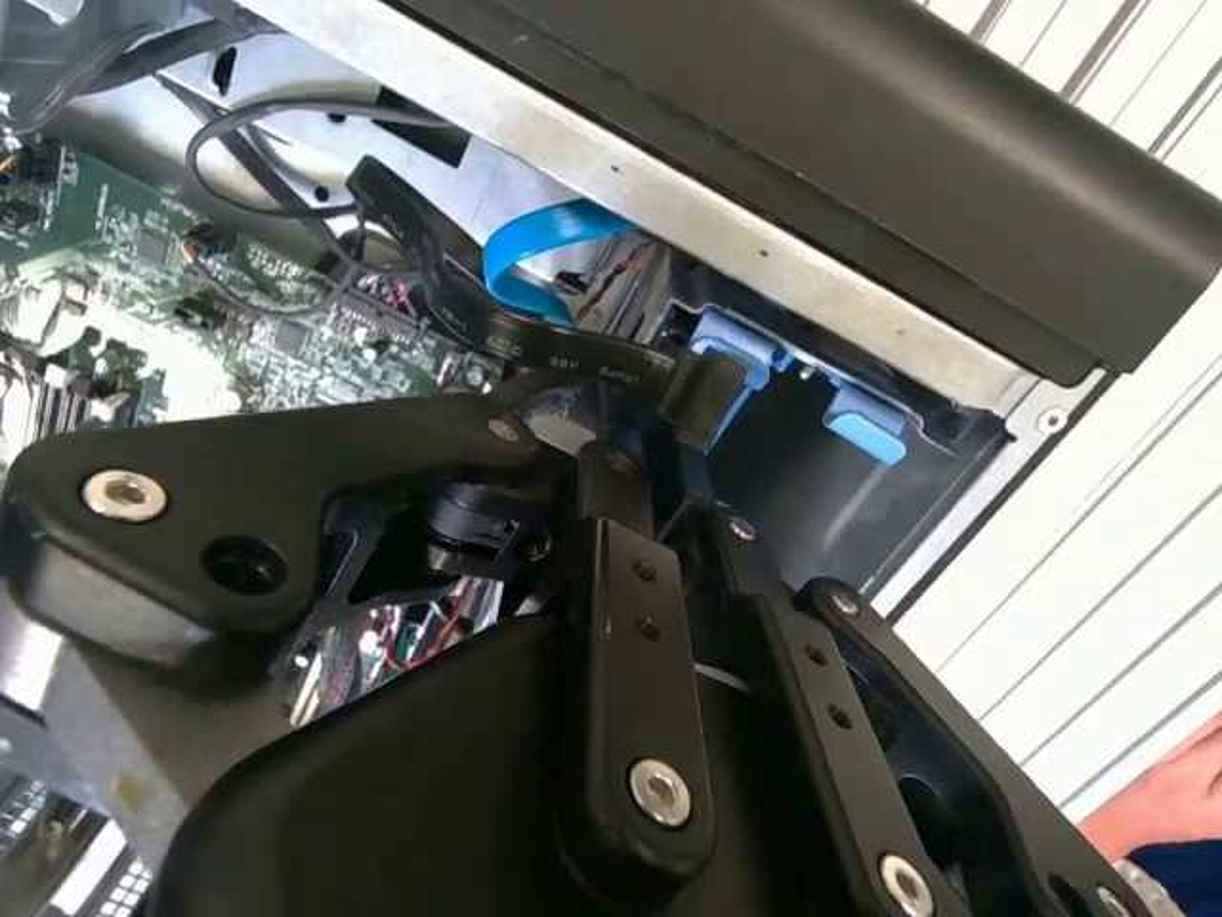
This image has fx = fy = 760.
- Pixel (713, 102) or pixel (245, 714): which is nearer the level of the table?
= pixel (713, 102)
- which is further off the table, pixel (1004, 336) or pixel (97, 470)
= pixel (97, 470)
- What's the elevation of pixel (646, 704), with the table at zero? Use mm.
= 237
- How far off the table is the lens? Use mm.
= 292
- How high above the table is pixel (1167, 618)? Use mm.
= 0
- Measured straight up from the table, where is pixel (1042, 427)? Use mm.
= 165
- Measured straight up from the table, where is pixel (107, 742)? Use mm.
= 250
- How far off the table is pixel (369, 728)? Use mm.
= 245
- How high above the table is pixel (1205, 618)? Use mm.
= 0
